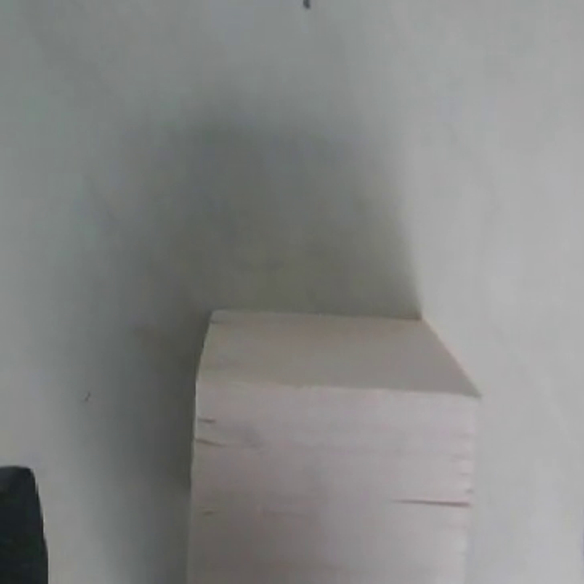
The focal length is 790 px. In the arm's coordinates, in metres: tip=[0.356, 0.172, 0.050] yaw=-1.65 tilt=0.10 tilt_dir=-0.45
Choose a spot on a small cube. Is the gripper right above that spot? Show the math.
Small cube: pixel (334, 422)
Spot straight below the gripper: (306, 464)
Error right in the picture ≈ 0.004 m
Error up in the picture ≈ 0.007 m
Picture right, in the arm's axes = (cos(yaw), sin(yaw)) = (cos(-1.65), sin(-1.65)) = (-0.079, -0.997)
Picture up, in the arm's axes = (-sin(yaw), cos(yaw)) = (0.997, -0.079)
Move = error right · picture right + error up · picture up = 0.004 · (-0.079, -0.997) + 0.007 · (0.997, -0.079) = (0.007, -0.005) m
New position = tip + move = (0.356, 0.172) + (0.007, -0.005) = (0.363, 0.167) m
Distance to move = √(0.007² + (-0.005)²) = 0.009 m
Lined up (within 0.02 m)? 0.009 < 0.02, so yes
